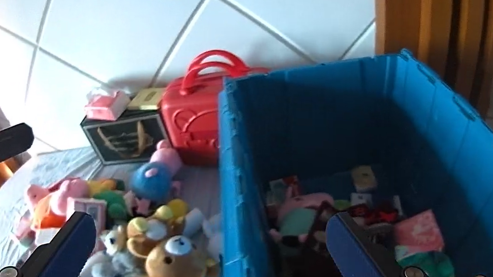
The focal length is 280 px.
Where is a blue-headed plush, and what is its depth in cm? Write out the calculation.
Location: (151, 179)
Edges: (130, 180), (172, 184)
Apparent size = √((172 - 130)² + (184 - 180)²) = 42 px
Actual size ≈ 10.3 cm
Depth = focal length × actual size / apparent size = 280 × 10.3 / 42 = 68.7 cm
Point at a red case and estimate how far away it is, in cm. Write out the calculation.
Location: (189, 126)
Edges: (176, 152), (231, 52)
Apparent size = √((231 - 176)² + (152 - 52)²) = 114 px
Actual size ≈ 30.0 cm
Depth = focal length × actual size / apparent size = 280 × 30.0 / 114 = 73.7 cm
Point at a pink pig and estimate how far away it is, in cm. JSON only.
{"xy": [57, 194], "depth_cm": 59.6}
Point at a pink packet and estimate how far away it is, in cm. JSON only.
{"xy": [419, 230], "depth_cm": 38.1}
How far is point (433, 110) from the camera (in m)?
0.400
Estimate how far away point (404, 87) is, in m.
0.491
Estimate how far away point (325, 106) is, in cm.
56.2
